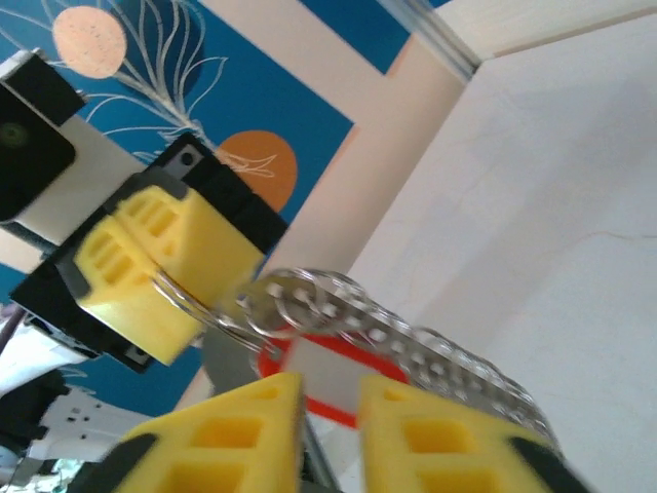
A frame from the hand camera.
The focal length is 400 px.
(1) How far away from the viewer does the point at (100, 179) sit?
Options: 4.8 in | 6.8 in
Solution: 6.8 in
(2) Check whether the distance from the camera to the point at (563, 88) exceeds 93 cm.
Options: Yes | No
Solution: No
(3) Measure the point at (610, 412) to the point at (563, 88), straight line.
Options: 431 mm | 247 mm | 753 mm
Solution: 431 mm
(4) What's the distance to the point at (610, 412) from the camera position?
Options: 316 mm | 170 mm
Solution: 316 mm
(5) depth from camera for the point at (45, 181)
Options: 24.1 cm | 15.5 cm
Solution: 15.5 cm
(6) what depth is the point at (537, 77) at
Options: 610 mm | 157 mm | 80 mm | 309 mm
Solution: 610 mm
